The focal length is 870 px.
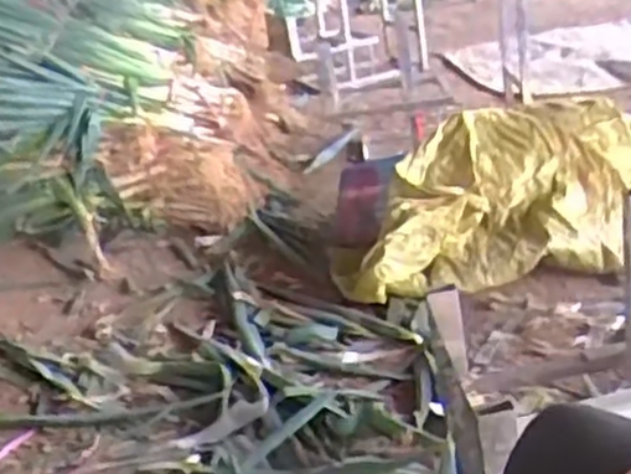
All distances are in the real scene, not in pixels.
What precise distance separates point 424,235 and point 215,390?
1.671 ft

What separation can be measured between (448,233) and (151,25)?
1.377 m

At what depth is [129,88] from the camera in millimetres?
2414

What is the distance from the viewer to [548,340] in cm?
154.3

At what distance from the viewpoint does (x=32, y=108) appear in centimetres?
233.5

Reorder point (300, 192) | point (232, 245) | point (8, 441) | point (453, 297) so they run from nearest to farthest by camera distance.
point (453, 297) → point (8, 441) → point (232, 245) → point (300, 192)

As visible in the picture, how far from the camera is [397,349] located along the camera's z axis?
1646mm

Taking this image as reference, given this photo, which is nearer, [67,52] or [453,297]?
[453,297]

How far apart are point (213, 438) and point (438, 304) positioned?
1.699 feet

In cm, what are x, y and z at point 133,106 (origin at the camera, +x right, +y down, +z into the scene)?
(-50.3, -36.1, 242.5)

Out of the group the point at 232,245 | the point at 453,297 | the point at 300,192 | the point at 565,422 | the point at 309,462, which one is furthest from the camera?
the point at 300,192

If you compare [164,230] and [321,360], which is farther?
[164,230]

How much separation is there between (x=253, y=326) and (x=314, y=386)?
0.317m

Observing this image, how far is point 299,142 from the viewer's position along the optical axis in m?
2.649

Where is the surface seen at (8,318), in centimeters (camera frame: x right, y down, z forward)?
(-71.9, 19.0, 206.4)

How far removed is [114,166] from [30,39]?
40.0 centimetres

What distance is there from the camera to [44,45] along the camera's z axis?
90.73 inches

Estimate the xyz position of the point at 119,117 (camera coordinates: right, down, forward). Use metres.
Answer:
(-0.542, -0.331, 2.431)

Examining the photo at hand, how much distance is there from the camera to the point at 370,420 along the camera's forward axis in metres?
1.387

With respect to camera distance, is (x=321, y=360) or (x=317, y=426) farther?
(x=321, y=360)

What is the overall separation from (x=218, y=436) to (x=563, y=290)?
28.45 inches

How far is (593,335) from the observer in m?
1.513

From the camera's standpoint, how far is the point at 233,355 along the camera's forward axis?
1707mm
